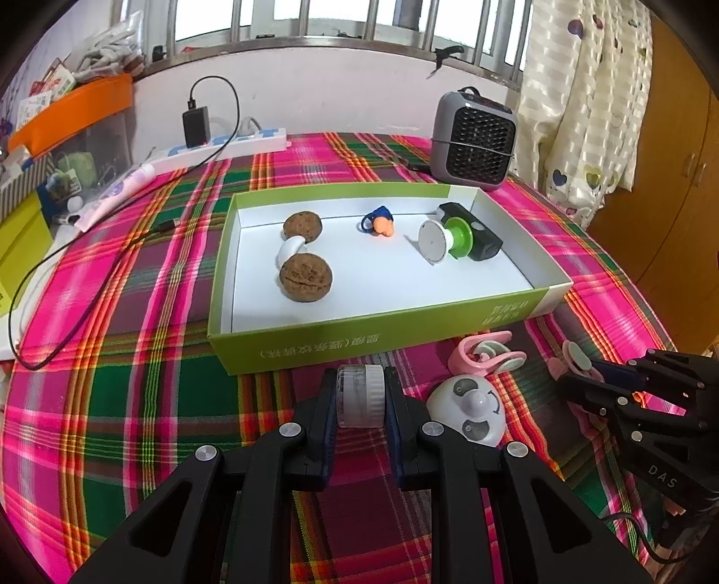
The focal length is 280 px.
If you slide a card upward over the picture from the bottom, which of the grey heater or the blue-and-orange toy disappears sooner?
The blue-and-orange toy.
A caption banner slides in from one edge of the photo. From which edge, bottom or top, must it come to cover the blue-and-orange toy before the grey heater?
Bottom.
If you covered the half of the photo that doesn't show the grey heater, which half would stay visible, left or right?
Right.
